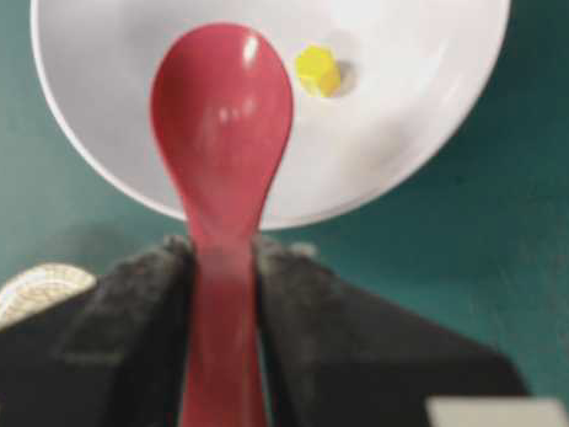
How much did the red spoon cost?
Can't tell from the photo.
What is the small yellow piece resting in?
The small yellow piece is in the white bowl.
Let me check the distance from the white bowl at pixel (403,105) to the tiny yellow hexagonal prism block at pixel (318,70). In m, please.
0.034
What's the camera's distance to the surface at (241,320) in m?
0.153
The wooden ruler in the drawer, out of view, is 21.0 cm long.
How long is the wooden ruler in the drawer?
The wooden ruler in the drawer is 21.0 cm long.
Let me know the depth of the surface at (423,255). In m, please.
0.307
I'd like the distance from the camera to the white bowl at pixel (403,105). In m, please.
0.287
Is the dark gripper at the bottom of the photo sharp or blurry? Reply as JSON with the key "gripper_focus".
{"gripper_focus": "blurry"}
